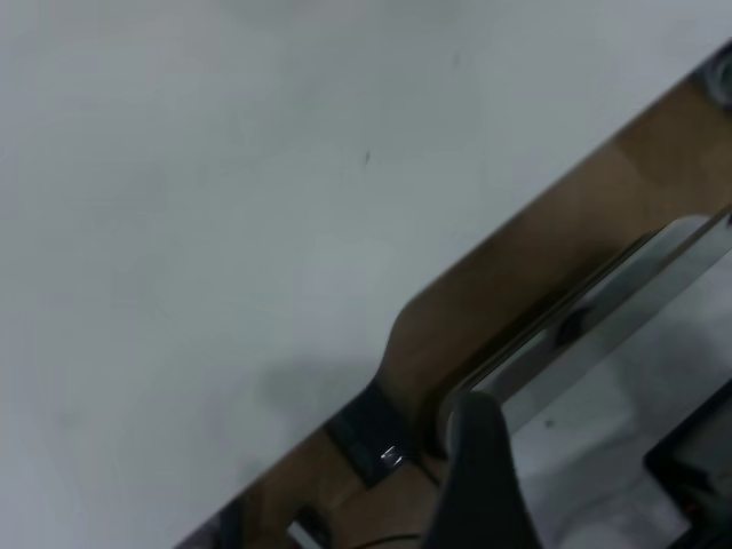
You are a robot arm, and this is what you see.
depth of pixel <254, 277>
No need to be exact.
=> That's 43 cm.
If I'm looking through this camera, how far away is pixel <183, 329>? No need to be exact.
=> That's 42 cm.
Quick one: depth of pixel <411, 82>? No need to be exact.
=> Estimated at 44 cm.
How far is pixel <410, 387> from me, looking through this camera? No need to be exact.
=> 125 cm, roughly.
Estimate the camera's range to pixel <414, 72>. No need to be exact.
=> Looks like 44 cm.
